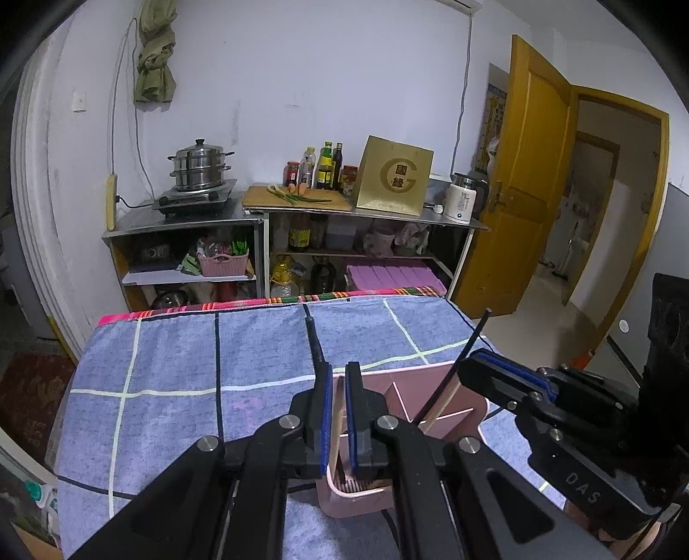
Question: hey which is further back, the point at (493,248) or the point at (426,291)
Answer: point at (493,248)

Question: How far back is the point at (208,176) relative to the point at (181,376), as seen by the camera in millimetres? Digits only.
Answer: 605

Question: How much distance separates the camera from the point at (279,201) in millimetres? Digits only.
Answer: 976

Question: Which is nearer to the camera, would you say: the point at (331,179) or the point at (486,287)?
Answer: point at (331,179)

